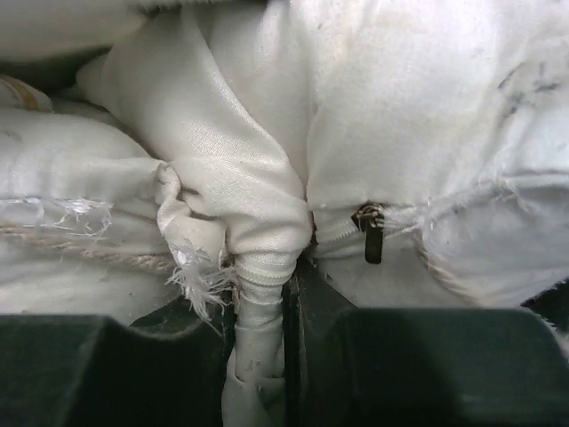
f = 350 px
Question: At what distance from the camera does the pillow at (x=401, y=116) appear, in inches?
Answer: 3.7

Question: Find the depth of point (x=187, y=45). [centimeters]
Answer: 10.9

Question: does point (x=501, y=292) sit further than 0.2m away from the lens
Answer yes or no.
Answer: No

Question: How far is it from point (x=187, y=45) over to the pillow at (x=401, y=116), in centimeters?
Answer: 6.9

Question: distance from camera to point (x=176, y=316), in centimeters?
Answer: 7.7

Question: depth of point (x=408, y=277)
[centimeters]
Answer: 11.3

